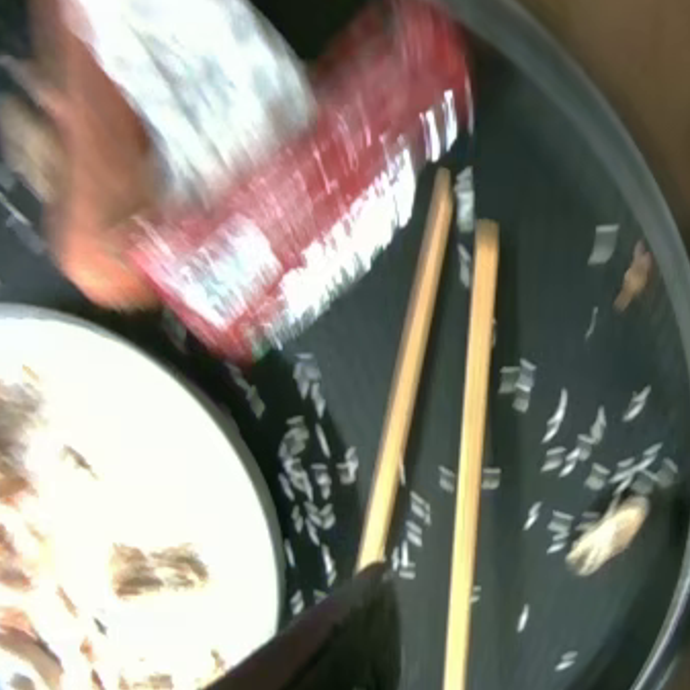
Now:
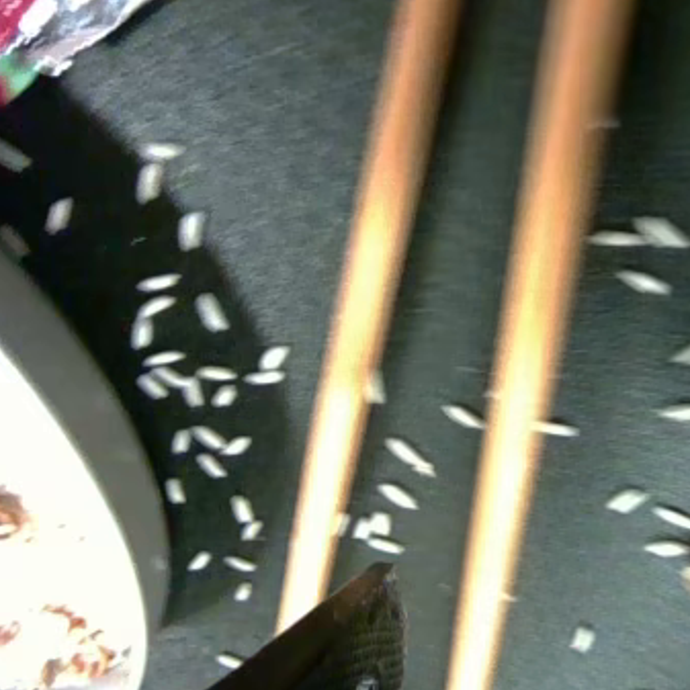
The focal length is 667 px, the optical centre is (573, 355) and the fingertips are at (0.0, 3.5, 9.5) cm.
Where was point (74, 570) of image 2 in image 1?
[225, 610]
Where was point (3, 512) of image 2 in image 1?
[193, 570]
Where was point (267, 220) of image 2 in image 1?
[355, 399]
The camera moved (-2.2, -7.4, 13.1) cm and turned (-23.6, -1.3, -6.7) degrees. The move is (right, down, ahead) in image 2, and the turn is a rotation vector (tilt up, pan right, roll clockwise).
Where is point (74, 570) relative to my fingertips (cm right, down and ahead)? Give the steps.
Same point in image 1: (225, 610)
Lens distortion: small
Corrected for the turn = (225, 610) rotated by (23.6, 1.3, 6.7) degrees = (252, 285)
Disparity in y = 285 − 570 = -285 px
Pixels from centre = 285 − 355 = -70 px
Depth = (focal length × move down − pixels from centre × move ahead) / disparity = (667 × (-7.4) − (-70) × 13.1) / (-285) = (-4935.8 − (-917)) / (-285) = -4018.8 / (-285) = 14.1 cm
Right of the camera ≈ -10.7 cm
Down from the camera ≈ 4.6 cm
Offset = (right, down, depth) − fingertips = (-10.7, 4.6, 14.1) − (0.0, 3.5, 9.5) = (-10.7, 1.1, 4.6) cm
Would the fingertips close on that exact spot? no
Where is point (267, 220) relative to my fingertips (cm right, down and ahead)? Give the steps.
Same point in image 1: (355, 399)
Lens distortion: small
Corrected for the turn = (355, 399) rotated by (23.6, 1.3, 6.7) degrees = (371, 88)
Disparity in y = 88 − 220 = -132 px
Pixels from centre = 88 − 355 = -267 px
Depth = (focal length × move down − pixels from centre × move ahead) / disparity = (667 × (-7.4) − (-267) × 13.1) / (-132) = (-4935.8 − (-3497.7)) / (-132) = -1438.1 / (-132) = 10.9 cm
Right of the camera = (x − centre x) × depth / focal length = (267 − 573) × 10.9 / 667 = -5.0 cm
Down from the camera = (y − centre y) × depth / focal length = (220 − 355) × 10.9 / 667 = -2.2 cm
Offset = (right, down, depth) − fingertips = (-5.0, -2.2, 10.9) − (0.0, 3.5, 9.5) = (-5.0, -5.7, 1.4) cm
Would the fingertips close on that exact spot? no
